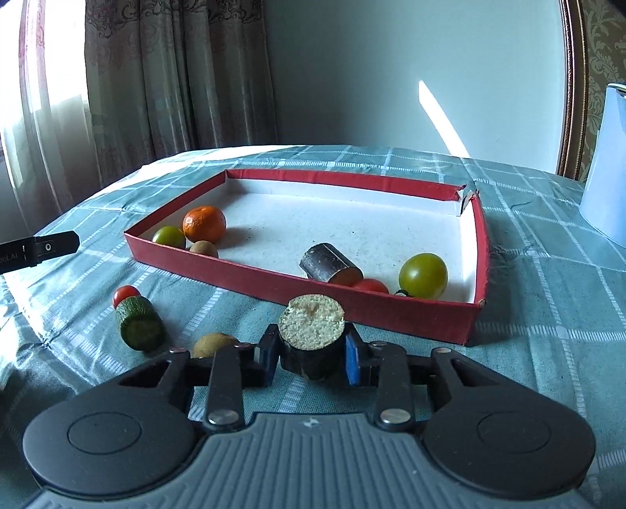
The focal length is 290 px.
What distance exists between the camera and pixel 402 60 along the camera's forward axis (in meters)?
0.852

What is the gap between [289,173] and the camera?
1.172 ft

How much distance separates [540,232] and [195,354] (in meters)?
0.364

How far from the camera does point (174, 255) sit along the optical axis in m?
0.224

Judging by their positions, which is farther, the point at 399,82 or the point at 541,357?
the point at 399,82

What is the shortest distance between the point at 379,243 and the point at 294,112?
3.806 ft

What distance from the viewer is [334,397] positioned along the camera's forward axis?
5.70 inches

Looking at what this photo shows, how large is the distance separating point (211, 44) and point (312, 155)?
35.49 inches

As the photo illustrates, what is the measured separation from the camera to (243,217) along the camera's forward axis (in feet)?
1.070

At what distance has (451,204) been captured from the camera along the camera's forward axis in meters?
0.293

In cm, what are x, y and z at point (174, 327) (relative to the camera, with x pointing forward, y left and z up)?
(19.4, 9.8, -4.9)

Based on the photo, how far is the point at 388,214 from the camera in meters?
0.307

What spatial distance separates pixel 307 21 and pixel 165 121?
731 mm

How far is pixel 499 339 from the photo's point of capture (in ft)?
0.523

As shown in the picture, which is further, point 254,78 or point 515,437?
point 254,78

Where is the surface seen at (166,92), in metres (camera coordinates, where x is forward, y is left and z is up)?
(0.775, 0.476, 0.561)

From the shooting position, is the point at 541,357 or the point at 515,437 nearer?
the point at 515,437

